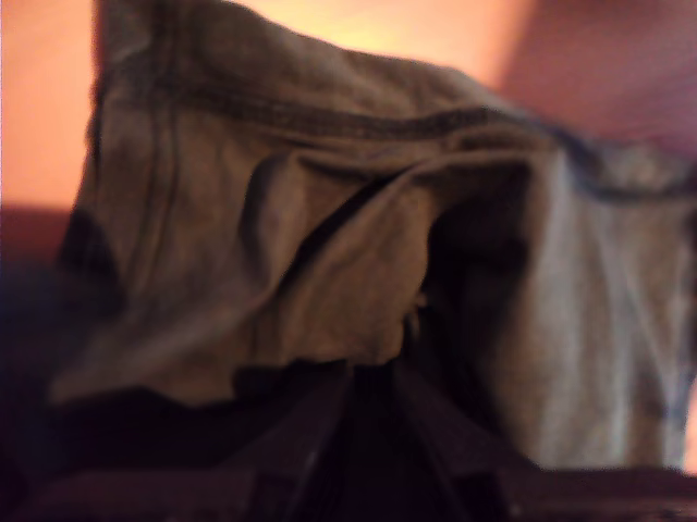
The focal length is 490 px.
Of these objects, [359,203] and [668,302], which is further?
[668,302]

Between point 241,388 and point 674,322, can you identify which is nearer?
point 241,388

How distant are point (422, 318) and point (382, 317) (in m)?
0.013

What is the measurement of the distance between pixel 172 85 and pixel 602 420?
0.154 metres

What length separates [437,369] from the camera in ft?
0.447

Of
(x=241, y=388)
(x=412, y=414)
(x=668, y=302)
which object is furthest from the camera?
(x=668, y=302)

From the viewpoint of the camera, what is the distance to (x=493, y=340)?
0.429 feet

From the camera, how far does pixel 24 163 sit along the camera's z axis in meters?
0.107

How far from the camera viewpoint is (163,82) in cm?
11.4

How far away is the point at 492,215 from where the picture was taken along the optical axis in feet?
0.426

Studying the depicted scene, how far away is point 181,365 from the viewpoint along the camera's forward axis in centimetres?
11.5

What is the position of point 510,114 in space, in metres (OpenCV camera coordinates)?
(0.040, -0.042, 0.132)

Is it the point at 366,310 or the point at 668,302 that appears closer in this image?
the point at 366,310

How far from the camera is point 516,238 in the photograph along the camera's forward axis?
12.8 cm

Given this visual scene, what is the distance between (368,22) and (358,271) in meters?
0.065

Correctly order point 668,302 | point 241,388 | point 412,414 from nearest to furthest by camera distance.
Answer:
point 412,414 → point 241,388 → point 668,302

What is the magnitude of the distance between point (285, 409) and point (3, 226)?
0.075m

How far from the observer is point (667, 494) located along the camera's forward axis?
0.175 feet

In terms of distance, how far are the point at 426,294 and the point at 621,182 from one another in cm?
7.6

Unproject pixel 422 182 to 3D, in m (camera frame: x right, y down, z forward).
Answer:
(0.016, -0.023, 0.128)

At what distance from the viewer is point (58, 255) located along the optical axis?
4.35 inches

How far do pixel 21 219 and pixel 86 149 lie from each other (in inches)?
0.81

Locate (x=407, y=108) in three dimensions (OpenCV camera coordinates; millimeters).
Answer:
(12, -42, 128)
